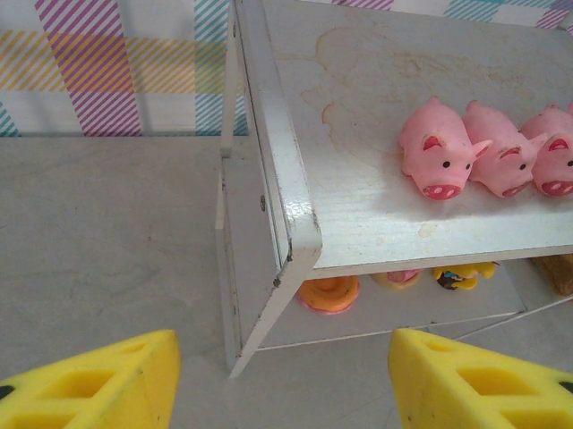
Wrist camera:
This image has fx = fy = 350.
**Question:** Any idea how wide the pink pig at (440,154) is (meters)? Tell me briefly.
**Answer:** I'd estimate 0.039 m.

**Question:** Tell me the distance from the viewpoint to the yellow duck at (452,277). Report lengths in meters. Tell me briefly.
**Answer:** Around 0.333 m.

**Question:** The pink pig at (440,154) is how far from the camera (meters)? Tell me briefly.
**Answer:** It's 0.154 m away.

